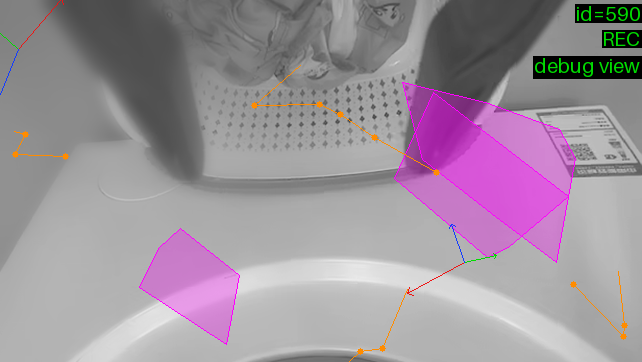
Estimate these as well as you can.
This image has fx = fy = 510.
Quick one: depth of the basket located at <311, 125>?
51.7 centimetres
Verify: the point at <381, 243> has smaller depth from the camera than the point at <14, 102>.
Yes
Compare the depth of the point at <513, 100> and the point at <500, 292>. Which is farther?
The point at <513, 100>
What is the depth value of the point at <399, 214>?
44.1 centimetres
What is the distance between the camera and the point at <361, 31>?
46.3 centimetres
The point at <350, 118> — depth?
51.8 centimetres
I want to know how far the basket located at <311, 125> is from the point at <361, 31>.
9.9 centimetres
